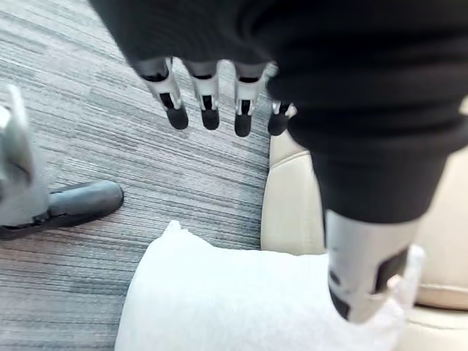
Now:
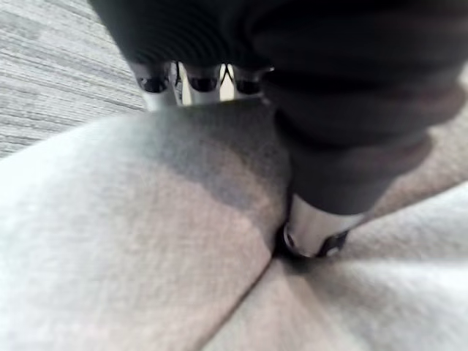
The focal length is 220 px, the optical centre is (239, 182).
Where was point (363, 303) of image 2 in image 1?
out of view
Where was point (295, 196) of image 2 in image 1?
on the gripper
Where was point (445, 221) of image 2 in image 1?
out of view
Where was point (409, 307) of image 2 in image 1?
out of view
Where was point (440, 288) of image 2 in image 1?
out of view
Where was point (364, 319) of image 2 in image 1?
out of view
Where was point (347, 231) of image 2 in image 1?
on the gripper
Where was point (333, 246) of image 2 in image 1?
on the gripper
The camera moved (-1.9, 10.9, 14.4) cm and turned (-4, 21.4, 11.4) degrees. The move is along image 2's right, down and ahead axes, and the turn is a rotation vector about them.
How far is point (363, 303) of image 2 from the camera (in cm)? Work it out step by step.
Same point in image 1: out of view, so can't triangulate
Depth by eye ≈ 6.5 cm
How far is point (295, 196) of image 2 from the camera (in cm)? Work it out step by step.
Same point in image 1: it moves with the camera, so can't triangulate
Depth by eye ≈ 7.0 cm
